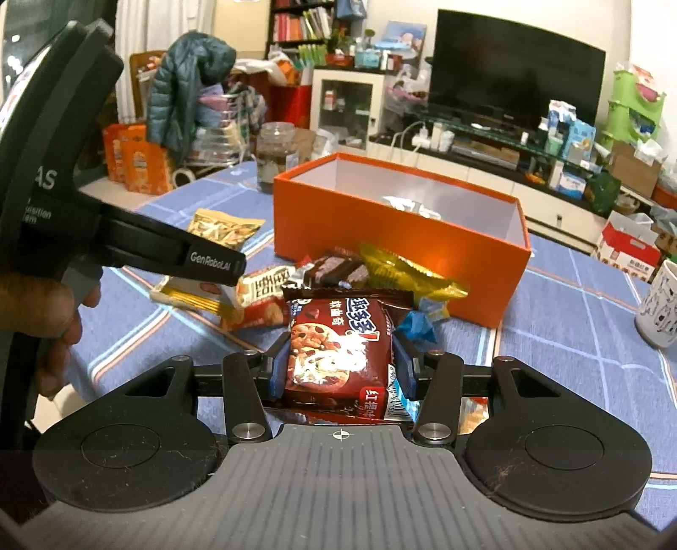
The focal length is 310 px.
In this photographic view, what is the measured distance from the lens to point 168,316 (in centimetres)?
29.1

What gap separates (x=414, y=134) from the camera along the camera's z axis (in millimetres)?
1606

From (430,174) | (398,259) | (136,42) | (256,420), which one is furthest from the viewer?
(136,42)

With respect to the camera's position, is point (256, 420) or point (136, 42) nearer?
point (256, 420)

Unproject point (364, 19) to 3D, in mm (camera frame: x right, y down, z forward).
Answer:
(147, -1803, 1802)

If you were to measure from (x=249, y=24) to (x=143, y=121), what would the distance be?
112.6 cm

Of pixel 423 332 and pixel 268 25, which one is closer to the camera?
pixel 423 332

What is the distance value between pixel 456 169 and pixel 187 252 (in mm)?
1585

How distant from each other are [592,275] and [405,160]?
4.283ft

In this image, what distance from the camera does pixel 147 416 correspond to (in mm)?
55

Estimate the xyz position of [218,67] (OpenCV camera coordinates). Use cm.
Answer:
(-62.4, -98.3, 125.3)

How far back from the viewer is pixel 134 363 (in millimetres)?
236

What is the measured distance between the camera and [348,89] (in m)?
1.731

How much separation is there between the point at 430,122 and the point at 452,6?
3.373ft

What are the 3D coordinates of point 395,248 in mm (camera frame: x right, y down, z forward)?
(52, -17, 321)

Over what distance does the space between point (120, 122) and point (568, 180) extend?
8.830ft

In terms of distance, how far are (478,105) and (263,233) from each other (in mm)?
1669

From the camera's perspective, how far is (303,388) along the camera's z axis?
0.368 ft

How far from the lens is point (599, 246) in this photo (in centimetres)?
118.5

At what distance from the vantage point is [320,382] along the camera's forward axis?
0.114m

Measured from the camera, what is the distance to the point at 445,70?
5.062ft

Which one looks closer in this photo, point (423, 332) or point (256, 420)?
point (256, 420)

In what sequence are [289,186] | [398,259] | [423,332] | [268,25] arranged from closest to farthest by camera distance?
1. [398,259]
2. [423,332]
3. [289,186]
4. [268,25]
